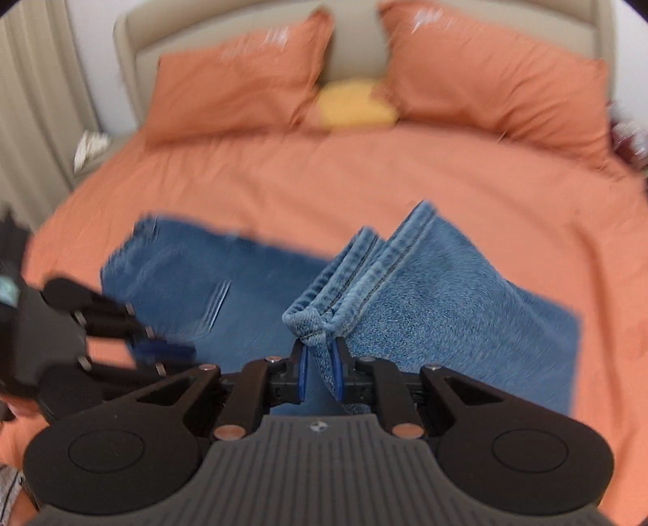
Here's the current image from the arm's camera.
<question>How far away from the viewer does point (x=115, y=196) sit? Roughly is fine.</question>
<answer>0.69 metres</answer>
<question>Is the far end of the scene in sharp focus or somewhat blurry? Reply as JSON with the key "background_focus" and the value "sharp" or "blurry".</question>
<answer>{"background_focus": "blurry"}</answer>
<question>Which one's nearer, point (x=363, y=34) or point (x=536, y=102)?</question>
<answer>point (x=536, y=102)</answer>
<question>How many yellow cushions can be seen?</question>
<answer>There is one yellow cushion.</answer>
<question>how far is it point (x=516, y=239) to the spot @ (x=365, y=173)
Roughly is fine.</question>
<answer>0.30 metres</answer>
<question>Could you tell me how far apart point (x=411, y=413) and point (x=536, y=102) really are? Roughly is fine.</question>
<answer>0.79 metres</answer>
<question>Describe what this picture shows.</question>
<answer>A black gripper is pinching a folded part of some blue denim jeans lying on a bed with orange bedding, with pillows and a padded headboard behind.</answer>
